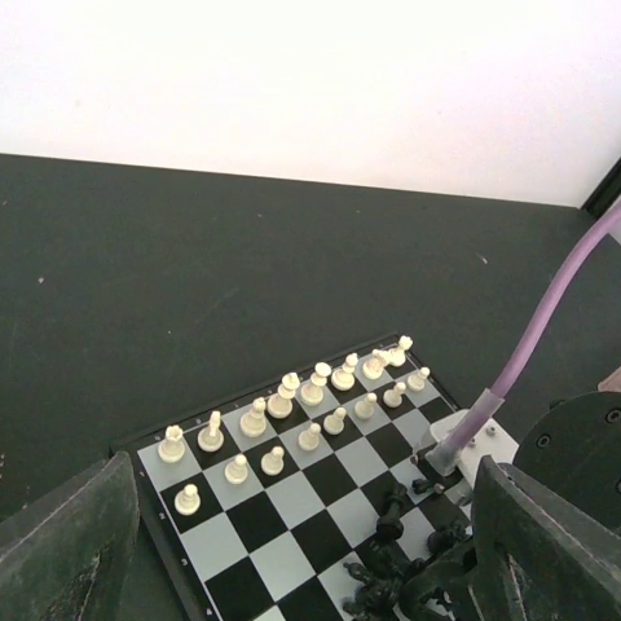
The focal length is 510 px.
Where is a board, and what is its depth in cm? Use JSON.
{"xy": [263, 553], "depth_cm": 31.9}
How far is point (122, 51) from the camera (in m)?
0.525
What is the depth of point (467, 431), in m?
0.248
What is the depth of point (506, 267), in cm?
66.1
